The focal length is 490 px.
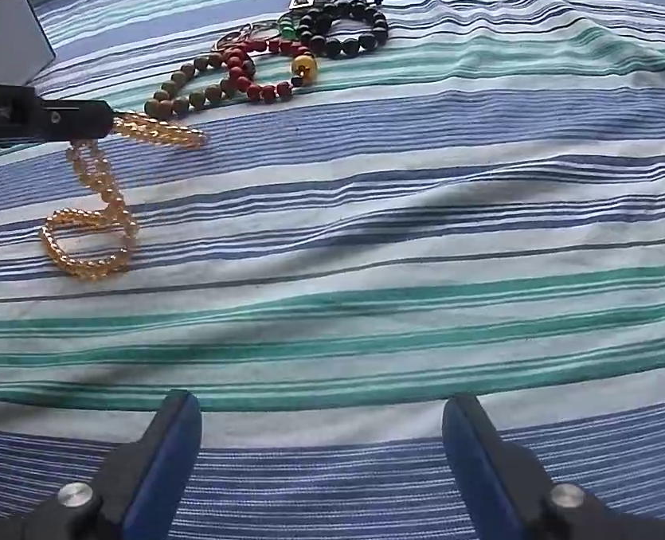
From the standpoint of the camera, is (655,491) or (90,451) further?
(90,451)

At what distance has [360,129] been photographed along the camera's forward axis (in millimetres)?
264

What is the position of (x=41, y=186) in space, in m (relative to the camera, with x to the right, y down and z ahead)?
(-0.194, -0.055, 0.282)

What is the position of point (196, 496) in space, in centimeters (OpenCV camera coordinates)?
(-4.9, 8.3, 16.0)

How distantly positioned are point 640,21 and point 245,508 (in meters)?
0.448

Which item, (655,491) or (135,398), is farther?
(135,398)

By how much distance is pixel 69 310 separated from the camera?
21.8cm

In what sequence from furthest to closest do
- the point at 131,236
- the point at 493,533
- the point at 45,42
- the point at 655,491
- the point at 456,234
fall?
the point at 45,42
the point at 131,236
the point at 456,234
the point at 655,491
the point at 493,533

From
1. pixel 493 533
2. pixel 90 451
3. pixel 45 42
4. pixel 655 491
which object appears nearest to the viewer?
pixel 493 533

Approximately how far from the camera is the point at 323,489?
158 millimetres

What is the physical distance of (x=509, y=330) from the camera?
184 millimetres

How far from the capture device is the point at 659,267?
0.189m

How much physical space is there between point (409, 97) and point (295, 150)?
0.078 meters

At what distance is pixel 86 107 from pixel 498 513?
217 mm

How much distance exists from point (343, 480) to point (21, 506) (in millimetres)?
139

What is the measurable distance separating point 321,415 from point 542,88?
23.7 centimetres

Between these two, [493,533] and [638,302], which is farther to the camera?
[638,302]

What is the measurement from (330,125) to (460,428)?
0.205 m

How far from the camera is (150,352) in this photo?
0.644 feet

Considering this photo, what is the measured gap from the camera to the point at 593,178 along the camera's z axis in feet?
0.734

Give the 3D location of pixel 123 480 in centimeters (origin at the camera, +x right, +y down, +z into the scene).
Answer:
(-3.9, 4.0, 8.0)

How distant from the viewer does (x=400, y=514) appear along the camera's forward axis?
0.490 feet

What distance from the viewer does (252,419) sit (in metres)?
0.177
